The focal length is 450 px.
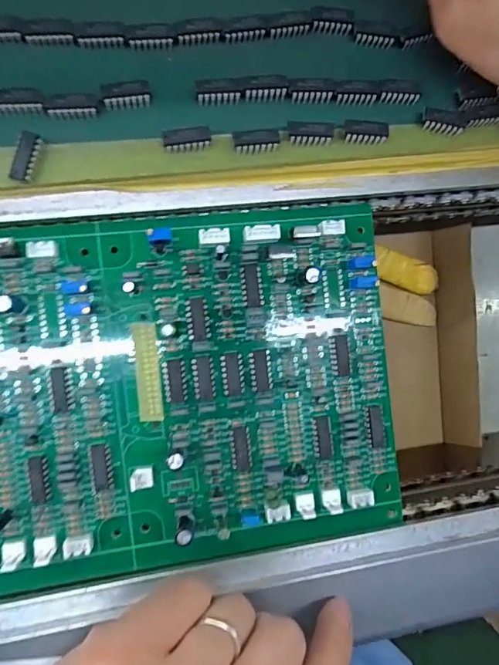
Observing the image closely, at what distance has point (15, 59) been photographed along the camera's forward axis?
0.179m

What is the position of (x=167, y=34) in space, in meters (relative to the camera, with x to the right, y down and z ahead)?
(-0.033, -0.120, 0.179)

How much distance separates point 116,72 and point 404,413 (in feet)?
0.907

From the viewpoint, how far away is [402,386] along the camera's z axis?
0.328m

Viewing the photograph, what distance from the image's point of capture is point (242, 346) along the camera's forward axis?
7.77 inches

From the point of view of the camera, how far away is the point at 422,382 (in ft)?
1.060

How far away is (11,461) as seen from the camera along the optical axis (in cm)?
18.4

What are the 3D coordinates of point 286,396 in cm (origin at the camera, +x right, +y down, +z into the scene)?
(1.7, 2.9, 20.2)

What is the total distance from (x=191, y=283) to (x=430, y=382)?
209mm

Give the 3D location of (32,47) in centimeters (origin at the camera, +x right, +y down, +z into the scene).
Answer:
(-8.6, -11.4, 17.7)

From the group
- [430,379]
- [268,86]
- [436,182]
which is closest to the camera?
[268,86]

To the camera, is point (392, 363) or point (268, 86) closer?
point (268, 86)

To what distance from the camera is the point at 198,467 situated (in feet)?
0.643

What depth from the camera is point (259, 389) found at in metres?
0.198

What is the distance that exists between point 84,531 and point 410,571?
0.145 m

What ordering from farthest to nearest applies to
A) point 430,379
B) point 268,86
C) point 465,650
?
1. point 465,650
2. point 430,379
3. point 268,86

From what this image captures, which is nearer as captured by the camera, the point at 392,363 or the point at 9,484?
the point at 9,484

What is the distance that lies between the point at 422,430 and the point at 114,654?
0.247 m

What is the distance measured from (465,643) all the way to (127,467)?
4.312ft

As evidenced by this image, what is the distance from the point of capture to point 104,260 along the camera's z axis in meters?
0.190

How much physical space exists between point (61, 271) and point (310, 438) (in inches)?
5.16

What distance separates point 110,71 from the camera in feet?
0.600
